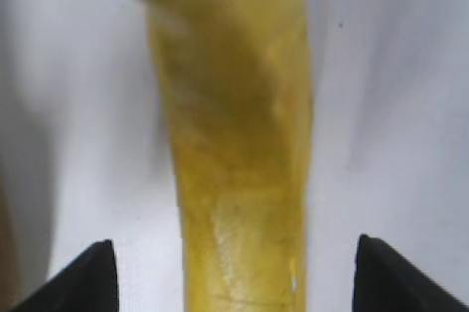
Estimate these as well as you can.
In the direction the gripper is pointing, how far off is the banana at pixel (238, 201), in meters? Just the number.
0.016

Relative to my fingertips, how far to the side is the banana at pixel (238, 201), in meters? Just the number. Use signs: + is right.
0.001

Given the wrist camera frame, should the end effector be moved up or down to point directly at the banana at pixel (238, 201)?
up

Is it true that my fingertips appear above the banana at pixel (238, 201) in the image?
no

